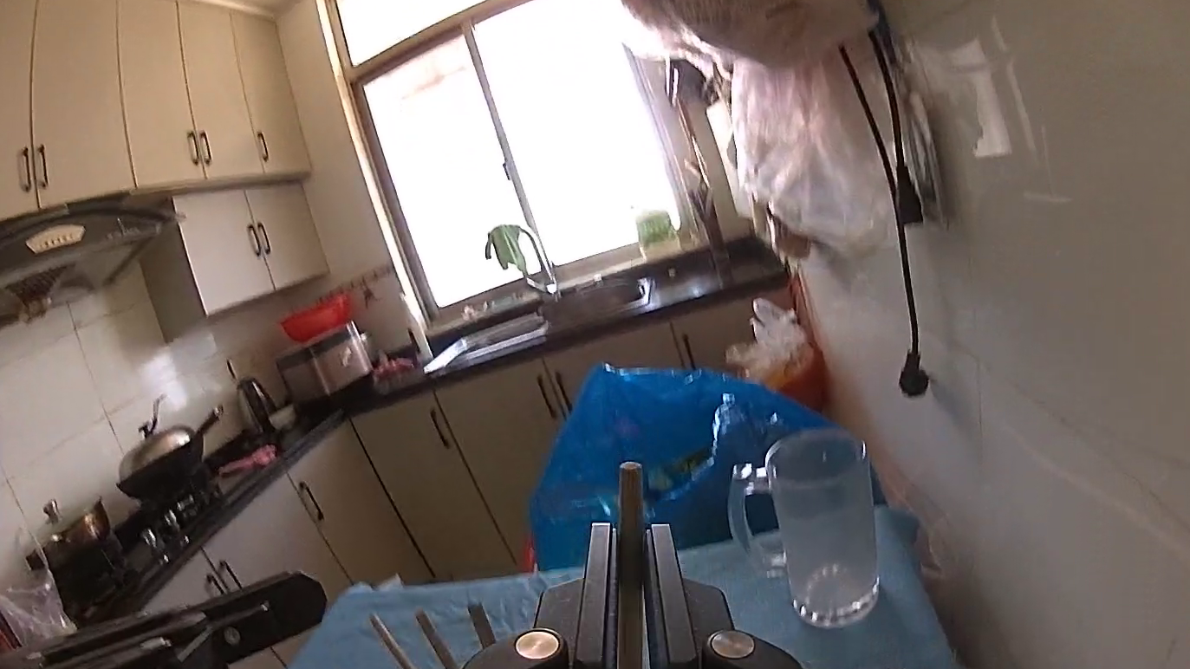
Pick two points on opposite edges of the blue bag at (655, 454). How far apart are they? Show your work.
Real size ≈ 42.2 cm
Edge pixels: (543, 473), (830, 425)
Apparent size = √((830 − 543)² + (473 − 425)²) = 291 px
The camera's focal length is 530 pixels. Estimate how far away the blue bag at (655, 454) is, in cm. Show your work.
Distance = focal length × real size ÷ apparent size = 530 × 42.2 ÷ 291 = 76.9 cm
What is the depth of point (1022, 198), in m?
0.269
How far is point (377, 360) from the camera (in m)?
1.928
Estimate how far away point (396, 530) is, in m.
1.720
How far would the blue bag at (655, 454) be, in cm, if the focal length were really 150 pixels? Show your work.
Distance = focal length × real size ÷ apparent size = 150 × 42.2 ÷ 291 = 21.8 cm
